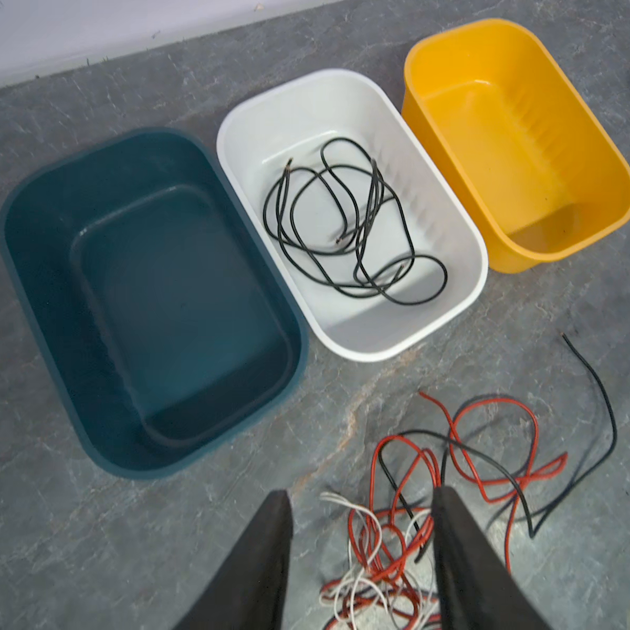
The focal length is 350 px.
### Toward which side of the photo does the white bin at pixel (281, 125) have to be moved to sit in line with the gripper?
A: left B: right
B

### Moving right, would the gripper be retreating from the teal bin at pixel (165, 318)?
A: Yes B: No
A

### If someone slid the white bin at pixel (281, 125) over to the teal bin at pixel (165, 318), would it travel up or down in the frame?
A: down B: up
A

